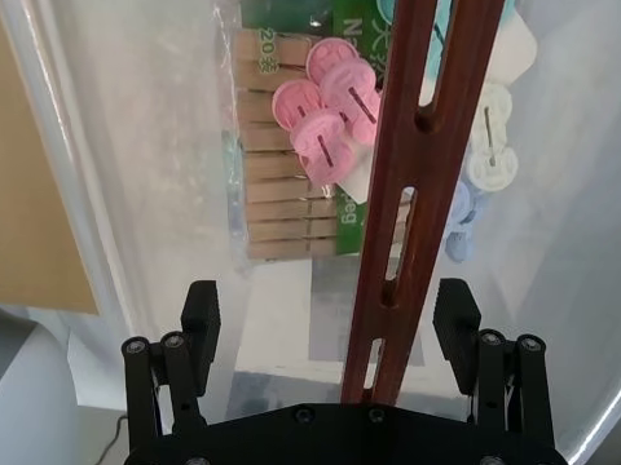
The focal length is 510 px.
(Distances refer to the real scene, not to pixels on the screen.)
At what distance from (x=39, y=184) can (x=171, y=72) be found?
0.557 ft

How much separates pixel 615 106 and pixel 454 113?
0.743ft

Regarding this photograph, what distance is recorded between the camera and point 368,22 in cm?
23.9

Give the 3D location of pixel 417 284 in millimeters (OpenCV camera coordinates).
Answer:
(29, 14, 138)

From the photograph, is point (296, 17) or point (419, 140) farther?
point (296, 17)

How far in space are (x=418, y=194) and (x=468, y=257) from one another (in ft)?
0.786

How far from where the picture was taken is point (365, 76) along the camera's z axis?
23.4 centimetres

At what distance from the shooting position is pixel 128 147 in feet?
1.022

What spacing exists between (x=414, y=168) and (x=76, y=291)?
1.368ft

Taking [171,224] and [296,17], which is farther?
[171,224]

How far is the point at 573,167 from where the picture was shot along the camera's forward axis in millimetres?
310

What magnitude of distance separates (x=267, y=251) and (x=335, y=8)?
140 millimetres

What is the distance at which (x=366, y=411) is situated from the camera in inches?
4.86

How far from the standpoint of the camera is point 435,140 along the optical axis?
0.363ft

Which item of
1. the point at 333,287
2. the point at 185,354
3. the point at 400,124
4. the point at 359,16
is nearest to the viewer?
the point at 400,124

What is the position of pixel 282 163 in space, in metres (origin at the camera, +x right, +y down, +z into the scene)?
(-0.015, -0.037, 0.273)

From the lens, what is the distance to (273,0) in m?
0.236

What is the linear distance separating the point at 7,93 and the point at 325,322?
0.839 feet

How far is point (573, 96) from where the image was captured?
0.278 meters

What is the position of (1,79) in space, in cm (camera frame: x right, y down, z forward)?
(-20.0, -9.9, 32.1)

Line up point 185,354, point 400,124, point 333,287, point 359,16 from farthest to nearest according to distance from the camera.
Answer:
point 333,287 > point 359,16 > point 185,354 > point 400,124

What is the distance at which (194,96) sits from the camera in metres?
0.282

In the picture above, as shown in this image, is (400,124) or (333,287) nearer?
(400,124)
